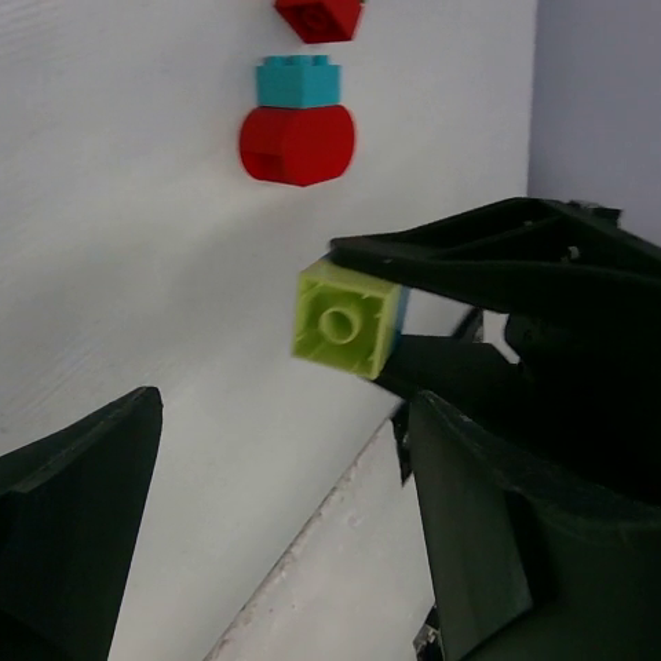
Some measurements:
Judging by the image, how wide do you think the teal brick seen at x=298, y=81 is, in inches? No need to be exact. 1 in
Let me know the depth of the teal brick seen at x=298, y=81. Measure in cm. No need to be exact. 26 cm
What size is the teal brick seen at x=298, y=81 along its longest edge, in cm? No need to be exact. 4 cm
